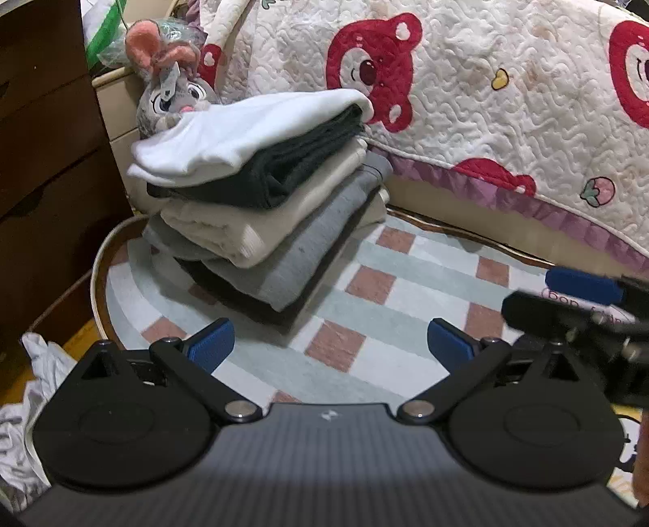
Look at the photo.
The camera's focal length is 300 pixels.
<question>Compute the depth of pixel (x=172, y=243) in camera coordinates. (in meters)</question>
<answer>0.378 m</answer>
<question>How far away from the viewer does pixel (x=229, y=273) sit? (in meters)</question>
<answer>0.360 m</answer>
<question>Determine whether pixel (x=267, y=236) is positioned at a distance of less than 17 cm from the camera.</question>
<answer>nope</answer>
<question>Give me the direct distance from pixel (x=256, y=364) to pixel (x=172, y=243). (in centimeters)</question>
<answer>20.4 cm</answer>
